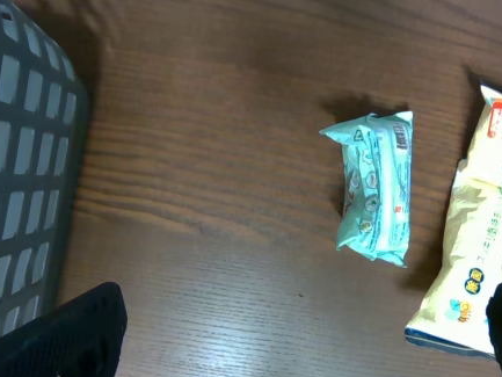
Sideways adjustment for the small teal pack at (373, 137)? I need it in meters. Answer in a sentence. In the left-right direction, the small teal pack at (373, 137) is displaced from the claw by 0.053 m right.
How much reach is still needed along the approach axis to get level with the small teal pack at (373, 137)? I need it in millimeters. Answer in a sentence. The approach depth from the fingertips to the small teal pack at (373, 137) is about 193 mm.
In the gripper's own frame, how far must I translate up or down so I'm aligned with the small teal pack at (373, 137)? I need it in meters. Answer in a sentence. In the gripper's frame, the vertical correction needed to align with the small teal pack at (373, 137) is 0.028 m down.
